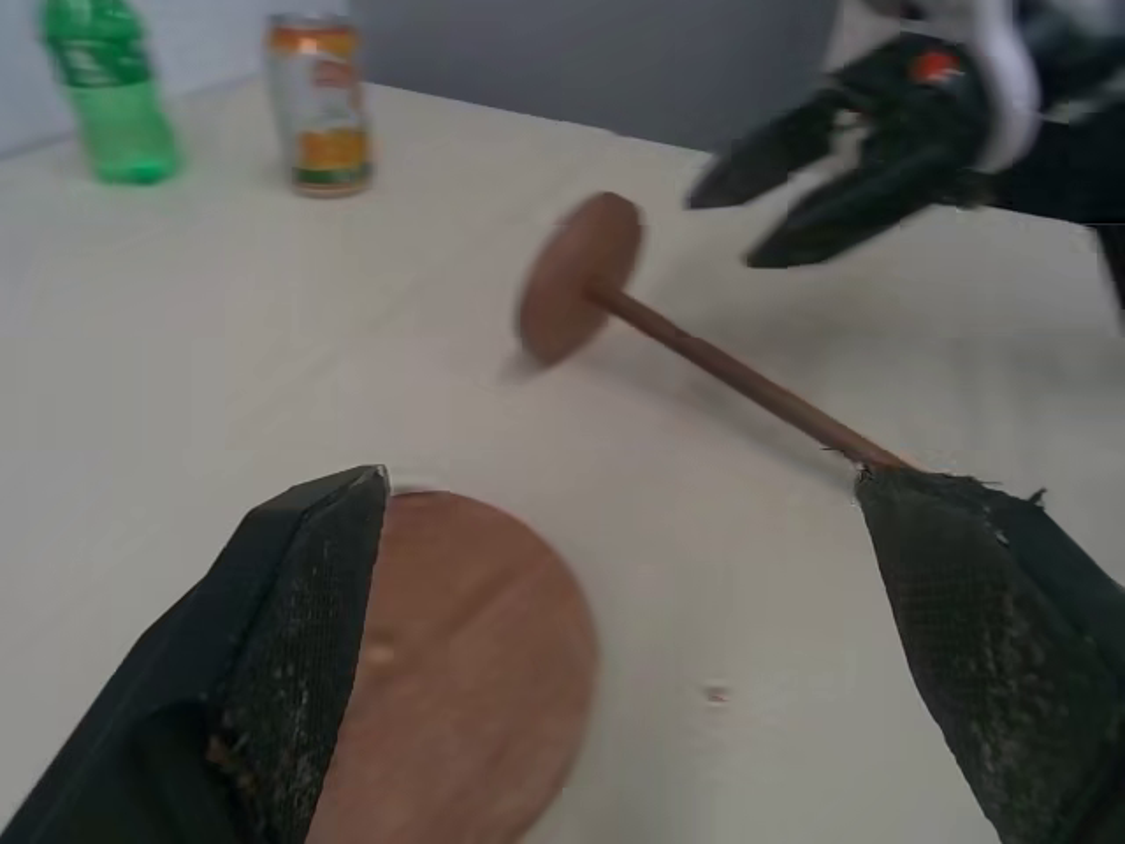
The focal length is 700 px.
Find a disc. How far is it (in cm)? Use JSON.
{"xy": [591, 250], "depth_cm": 32.1}
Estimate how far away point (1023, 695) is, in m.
0.066
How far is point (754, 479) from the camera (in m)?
0.299
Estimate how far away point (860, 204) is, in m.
0.236
